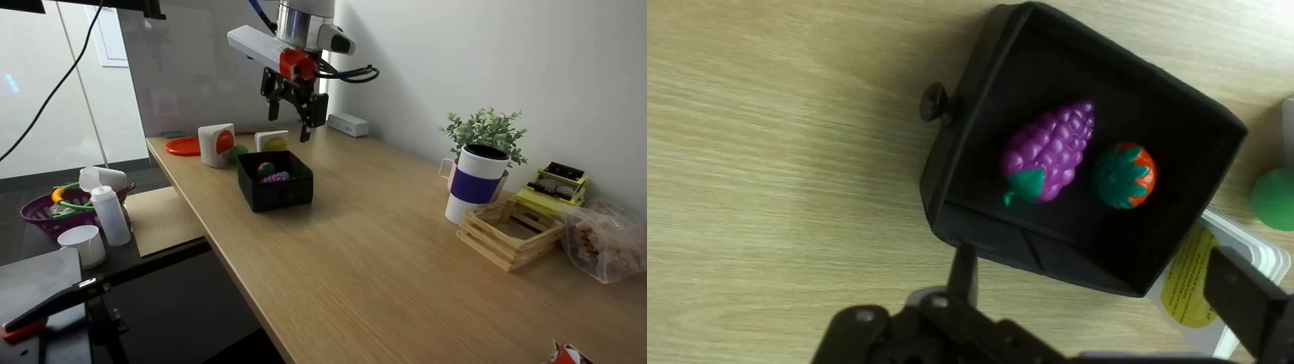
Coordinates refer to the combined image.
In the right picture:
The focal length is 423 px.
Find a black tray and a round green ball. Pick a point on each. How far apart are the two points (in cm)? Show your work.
Black tray: at (994, 237), depth ≈ 28.5 cm
Round green ball: at (1285, 198), depth ≈ 34.5 cm
Difference across the image ≈ 23.6 cm
Depth difference = 34.5 - 28.5 = 6.0 cm
Distance = √(difference across the image² + depth difference²) = √(23.6² + 6.0²) = 24.4 cm
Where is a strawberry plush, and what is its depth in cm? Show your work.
Pixel: (1131, 174)
Edges: (1102, 199), (1147, 154)
Apparent size = √((1147 - 1102)² + (199 - 154)²) = 64 px
True size ≈ 4.5 cm
Distance from the camera = focal length × true size / apparent size = 423 × 4.5 / 64 = 29.7 cm
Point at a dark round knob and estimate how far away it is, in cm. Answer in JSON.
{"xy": [934, 102], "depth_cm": 23.5}
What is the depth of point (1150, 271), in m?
0.308
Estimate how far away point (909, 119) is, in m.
0.281
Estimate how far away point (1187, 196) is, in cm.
30.0
